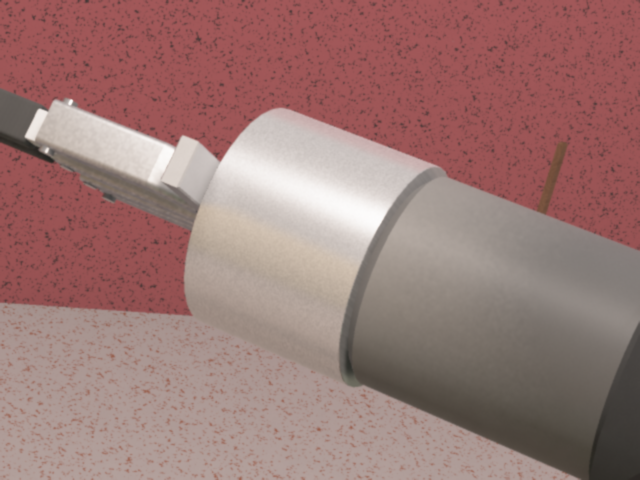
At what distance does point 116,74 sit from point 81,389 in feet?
1.666

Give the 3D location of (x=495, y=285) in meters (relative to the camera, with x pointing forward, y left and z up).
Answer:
(0.477, -0.045, -0.012)

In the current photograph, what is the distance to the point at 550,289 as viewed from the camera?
47.4 cm

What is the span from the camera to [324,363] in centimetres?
50.4

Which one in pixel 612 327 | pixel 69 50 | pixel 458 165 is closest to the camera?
pixel 612 327

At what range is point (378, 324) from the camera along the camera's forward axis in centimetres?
48.8

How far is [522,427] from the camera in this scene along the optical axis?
18.89 inches

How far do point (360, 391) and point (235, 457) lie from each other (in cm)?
35.4

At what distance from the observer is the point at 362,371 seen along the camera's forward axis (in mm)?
501

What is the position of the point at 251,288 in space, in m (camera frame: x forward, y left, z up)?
(0.501, 0.019, -0.013)

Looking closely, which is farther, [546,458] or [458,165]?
[458,165]

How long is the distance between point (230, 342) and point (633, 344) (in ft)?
8.925

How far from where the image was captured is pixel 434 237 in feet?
1.596

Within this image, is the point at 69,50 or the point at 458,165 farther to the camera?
the point at 458,165

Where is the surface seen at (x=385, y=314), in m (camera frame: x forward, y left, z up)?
(0.486, -0.017, -0.020)

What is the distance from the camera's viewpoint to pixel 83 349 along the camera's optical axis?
9.941 ft

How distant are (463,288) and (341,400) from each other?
2613mm

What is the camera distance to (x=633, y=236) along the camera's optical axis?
341.6 cm

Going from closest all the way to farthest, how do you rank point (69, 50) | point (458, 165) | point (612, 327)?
point (612, 327) → point (69, 50) → point (458, 165)

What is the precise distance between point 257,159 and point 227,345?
2.665 meters

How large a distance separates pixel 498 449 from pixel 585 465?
102.50 inches

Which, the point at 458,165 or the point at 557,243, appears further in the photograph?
the point at 458,165

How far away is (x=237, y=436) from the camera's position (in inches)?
114.06
